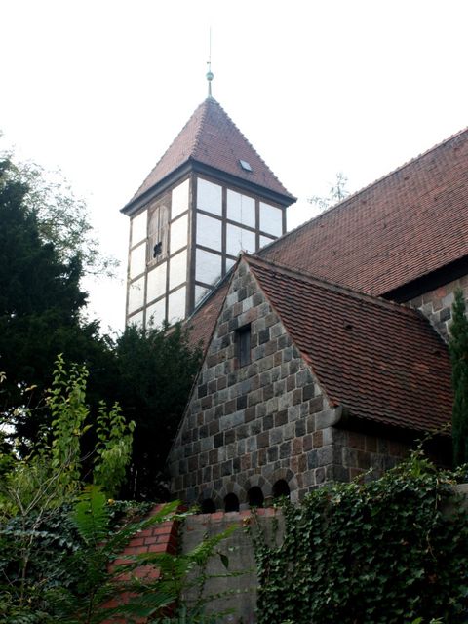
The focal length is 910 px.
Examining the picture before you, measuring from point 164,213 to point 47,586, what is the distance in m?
20.6

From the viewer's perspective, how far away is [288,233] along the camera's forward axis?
23.7 metres

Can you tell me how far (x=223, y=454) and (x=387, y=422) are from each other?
100 inches

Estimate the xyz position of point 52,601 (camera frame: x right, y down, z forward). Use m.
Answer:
(-1.38, 2.19, 6.93)

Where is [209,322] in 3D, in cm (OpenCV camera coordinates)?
(-59, 24, 2170)

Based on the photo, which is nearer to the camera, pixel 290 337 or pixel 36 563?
pixel 36 563

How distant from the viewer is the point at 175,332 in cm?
1795

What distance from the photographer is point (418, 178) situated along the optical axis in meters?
19.9

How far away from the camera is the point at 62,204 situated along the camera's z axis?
1069 inches

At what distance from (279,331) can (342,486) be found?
4.58 metres

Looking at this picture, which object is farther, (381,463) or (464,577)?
(381,463)

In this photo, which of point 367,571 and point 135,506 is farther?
point 135,506

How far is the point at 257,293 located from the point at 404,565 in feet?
20.8

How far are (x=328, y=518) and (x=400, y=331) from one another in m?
6.65

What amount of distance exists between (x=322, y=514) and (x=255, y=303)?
5.35 m

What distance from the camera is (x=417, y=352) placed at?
44.4 ft

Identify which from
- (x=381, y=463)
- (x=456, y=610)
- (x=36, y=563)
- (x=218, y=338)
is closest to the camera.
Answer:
(x=456, y=610)

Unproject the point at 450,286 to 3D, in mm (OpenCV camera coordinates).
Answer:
(3594, -428, 15141)

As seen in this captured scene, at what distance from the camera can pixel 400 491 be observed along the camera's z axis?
723cm

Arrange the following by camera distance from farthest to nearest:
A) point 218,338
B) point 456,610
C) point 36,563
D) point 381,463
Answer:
point 218,338 > point 381,463 > point 36,563 > point 456,610

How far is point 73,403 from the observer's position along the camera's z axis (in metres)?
10.8

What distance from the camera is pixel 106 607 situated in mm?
7562

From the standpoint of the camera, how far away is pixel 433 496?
23.1 feet
